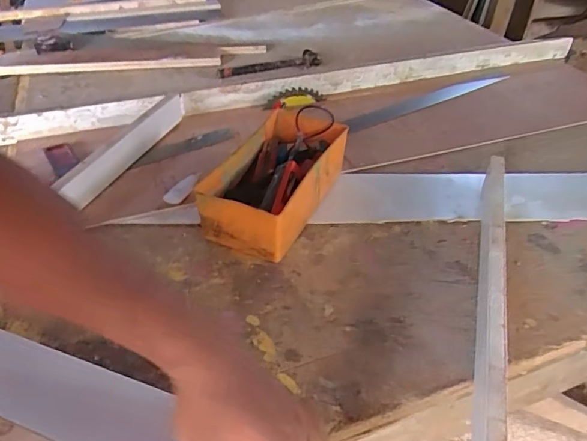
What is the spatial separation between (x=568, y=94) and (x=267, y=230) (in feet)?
2.631

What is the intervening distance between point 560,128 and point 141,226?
2.581 ft

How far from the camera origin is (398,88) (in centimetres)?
104.1

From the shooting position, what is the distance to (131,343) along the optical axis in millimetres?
335

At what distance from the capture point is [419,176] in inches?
30.36

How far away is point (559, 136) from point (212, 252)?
0.690 meters

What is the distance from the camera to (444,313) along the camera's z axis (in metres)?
0.552

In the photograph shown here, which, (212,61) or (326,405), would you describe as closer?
(326,405)

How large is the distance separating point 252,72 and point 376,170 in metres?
0.451

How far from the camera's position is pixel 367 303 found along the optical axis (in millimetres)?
562

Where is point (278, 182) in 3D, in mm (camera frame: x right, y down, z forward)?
(-20, -50, 646)

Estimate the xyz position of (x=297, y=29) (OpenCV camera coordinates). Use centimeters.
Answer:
(1.1, -53.2, 133.9)

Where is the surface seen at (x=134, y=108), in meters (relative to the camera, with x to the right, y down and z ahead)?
(-0.291, -0.205, 0.878)

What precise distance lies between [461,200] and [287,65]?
0.588 meters

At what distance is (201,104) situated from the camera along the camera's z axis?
930mm

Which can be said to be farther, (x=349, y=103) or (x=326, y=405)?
(x=349, y=103)

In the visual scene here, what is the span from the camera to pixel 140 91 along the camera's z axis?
3.360 feet

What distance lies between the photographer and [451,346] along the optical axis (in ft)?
1.693

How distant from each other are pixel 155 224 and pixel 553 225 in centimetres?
56.5

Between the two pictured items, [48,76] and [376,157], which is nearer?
[376,157]

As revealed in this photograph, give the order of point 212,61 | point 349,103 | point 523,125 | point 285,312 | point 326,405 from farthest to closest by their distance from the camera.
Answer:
point 212,61, point 349,103, point 523,125, point 285,312, point 326,405

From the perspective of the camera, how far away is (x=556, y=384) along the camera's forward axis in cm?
58.6

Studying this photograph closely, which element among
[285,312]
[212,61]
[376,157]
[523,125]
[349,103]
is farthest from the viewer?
[212,61]
